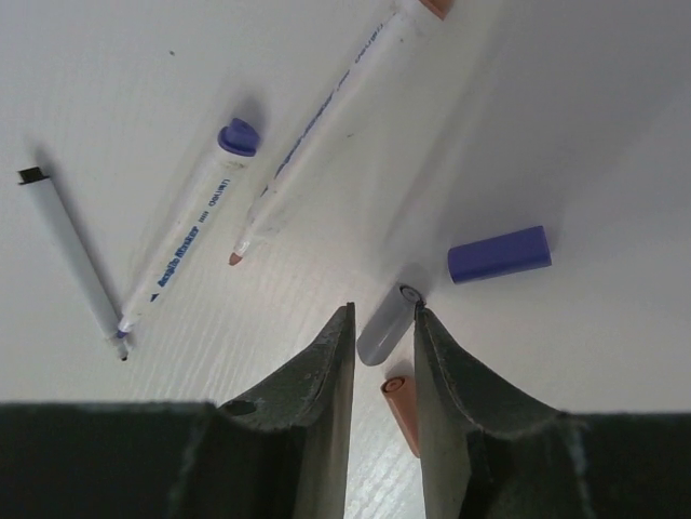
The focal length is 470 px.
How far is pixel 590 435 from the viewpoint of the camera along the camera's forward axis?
3.2cm

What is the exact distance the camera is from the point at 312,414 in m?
0.067

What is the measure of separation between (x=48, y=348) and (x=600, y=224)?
0.240 meters

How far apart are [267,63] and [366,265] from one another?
70 mm

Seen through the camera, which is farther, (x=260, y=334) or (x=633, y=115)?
(x=260, y=334)

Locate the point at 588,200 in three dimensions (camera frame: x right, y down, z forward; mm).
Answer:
(71, -17, 129)

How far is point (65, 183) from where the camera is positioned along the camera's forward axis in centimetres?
18.5

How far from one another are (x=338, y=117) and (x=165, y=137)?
0.066 m

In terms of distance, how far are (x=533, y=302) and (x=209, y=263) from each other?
117 mm

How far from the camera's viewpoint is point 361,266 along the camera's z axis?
0.527 ft

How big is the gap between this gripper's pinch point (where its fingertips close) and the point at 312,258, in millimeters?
34

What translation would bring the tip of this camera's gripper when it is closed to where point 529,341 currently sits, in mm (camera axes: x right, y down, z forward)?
(49, 11, 4)

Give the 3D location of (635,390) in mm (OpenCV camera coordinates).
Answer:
(98, 45, 148)

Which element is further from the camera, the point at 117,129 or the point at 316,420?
the point at 117,129

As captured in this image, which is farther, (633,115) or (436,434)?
(633,115)

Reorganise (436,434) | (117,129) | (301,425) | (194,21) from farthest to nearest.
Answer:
(117,129) > (194,21) > (436,434) > (301,425)

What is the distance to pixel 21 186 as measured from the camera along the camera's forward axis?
0.595 feet

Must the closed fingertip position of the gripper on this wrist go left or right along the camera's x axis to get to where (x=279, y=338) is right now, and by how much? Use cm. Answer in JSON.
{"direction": "left", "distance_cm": 3.8}

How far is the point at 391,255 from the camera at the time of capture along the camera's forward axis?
6.12 inches

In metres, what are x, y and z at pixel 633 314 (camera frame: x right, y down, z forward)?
(0.091, 0.017, 0.138)

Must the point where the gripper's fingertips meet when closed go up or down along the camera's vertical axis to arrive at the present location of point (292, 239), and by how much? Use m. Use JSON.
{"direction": "up", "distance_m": 0.024}

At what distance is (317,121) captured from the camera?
5.39 inches

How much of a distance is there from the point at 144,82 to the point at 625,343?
178 millimetres

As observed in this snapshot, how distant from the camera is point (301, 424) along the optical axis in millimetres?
59

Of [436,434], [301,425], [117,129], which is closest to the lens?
[301,425]

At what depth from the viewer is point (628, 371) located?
0.146m

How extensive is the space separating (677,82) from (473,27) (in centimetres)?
5.4
